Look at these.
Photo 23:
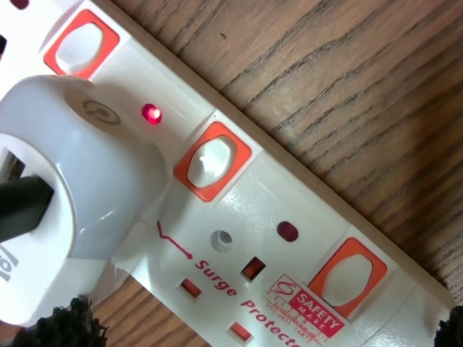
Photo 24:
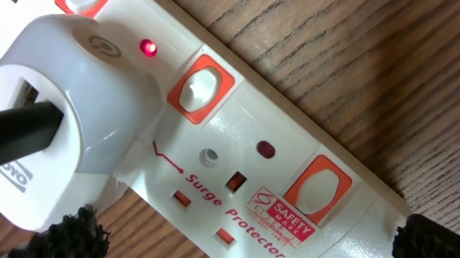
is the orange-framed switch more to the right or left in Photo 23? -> right
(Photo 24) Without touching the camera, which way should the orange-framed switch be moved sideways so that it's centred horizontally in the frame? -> left
